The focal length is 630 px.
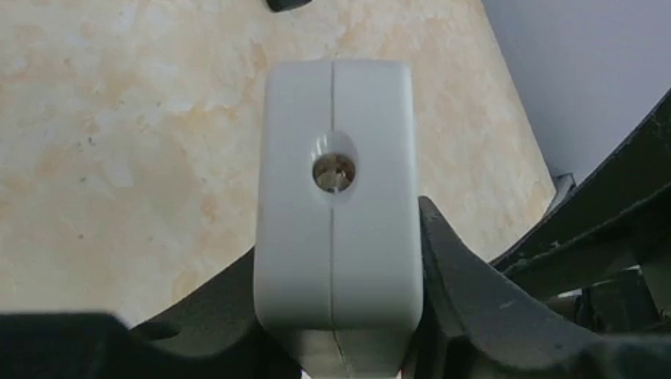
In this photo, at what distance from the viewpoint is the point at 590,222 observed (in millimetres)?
170

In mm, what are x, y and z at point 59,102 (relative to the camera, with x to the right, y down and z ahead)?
(-126, -40, 289)

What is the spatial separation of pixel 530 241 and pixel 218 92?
0.771 ft

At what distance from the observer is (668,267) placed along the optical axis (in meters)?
0.189

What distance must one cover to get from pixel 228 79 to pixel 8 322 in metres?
0.353

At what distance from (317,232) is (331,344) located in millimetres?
19

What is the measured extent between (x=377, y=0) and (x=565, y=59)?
337mm

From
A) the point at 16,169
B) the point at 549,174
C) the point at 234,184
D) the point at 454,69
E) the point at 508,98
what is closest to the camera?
the point at 16,169

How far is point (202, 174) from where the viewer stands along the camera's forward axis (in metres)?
0.347

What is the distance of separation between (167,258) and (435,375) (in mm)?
243

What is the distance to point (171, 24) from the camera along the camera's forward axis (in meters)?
0.351

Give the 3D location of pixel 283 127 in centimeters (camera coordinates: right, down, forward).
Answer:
(-0.7, -0.8, 8.5)

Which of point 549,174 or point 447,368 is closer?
point 447,368

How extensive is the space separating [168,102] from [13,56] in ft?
0.268

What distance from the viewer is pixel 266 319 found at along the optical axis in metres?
0.083

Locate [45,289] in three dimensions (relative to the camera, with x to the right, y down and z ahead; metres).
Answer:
(-0.119, 0.041, 0.269)

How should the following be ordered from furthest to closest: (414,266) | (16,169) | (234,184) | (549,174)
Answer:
1. (549,174)
2. (234,184)
3. (16,169)
4. (414,266)

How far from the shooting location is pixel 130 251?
0.995 ft

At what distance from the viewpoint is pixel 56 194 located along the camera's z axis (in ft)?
0.920

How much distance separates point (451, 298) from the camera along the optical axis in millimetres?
95

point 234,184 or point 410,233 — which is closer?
point 410,233

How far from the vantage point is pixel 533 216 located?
0.705 metres

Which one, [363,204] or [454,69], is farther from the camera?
[454,69]
